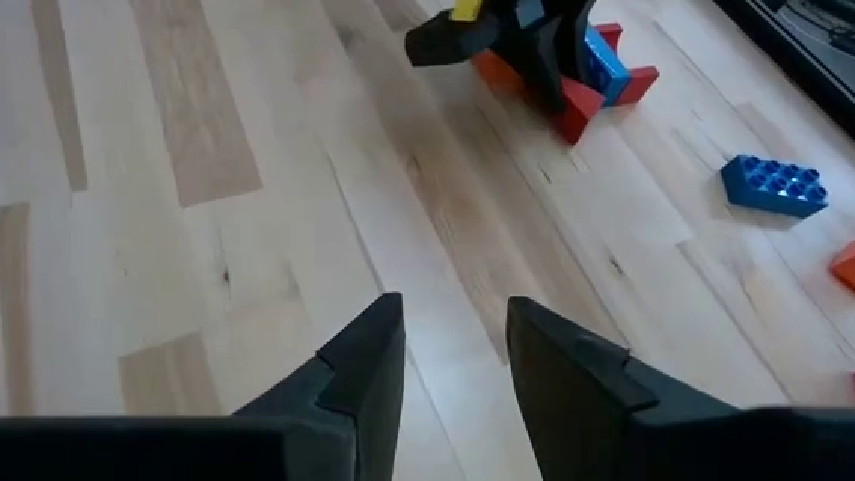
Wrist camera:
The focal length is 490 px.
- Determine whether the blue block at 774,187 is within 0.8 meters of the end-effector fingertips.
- yes
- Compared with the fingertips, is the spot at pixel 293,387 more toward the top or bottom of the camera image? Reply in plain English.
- The spot at pixel 293,387 is closer to the bottom edge than the fingertips.
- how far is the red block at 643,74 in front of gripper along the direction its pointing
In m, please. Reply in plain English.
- Measured along the approach axis, the fingertips are short of the red block at 643,74 by 0.292 meters.
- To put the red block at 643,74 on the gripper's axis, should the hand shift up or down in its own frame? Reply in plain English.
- To aim directly at the red block at 643,74, the end effector must shift, in its own frame, up.
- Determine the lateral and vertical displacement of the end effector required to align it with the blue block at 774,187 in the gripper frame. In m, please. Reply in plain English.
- The in-plane displacement from the gripper axis to the blue block at 774,187 amounts to 0.246 meters to the right and 0.040 meters down.
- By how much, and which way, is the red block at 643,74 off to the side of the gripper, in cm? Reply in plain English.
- I need to move sideways to line up with the red block at 643,74, and the move is 16.3 centimeters to the right.
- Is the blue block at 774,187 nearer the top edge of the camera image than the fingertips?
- Yes.
